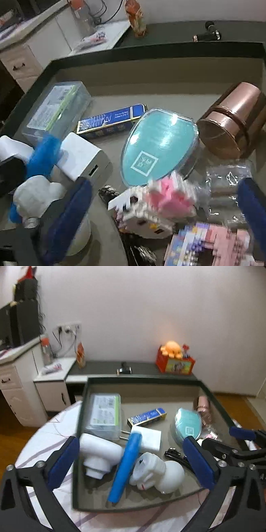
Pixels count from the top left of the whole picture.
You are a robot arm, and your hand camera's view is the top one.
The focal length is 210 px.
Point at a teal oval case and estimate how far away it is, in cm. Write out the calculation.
Pixel: (157, 147)
Opposite edges: (122, 150), (198, 140)
Size in pixels = √((198 - 122)² + (150 - 140)²) = 77 px
Actual size ≈ 6.1 cm
Distance from the camera = focal length · actual size / size in pixels = 210 · 6.1 / 77 = 16.6 cm
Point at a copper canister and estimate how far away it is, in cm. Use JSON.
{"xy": [234, 123], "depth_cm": 15.0}
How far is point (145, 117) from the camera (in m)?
0.17
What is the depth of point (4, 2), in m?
0.95
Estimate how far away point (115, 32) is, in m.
1.07
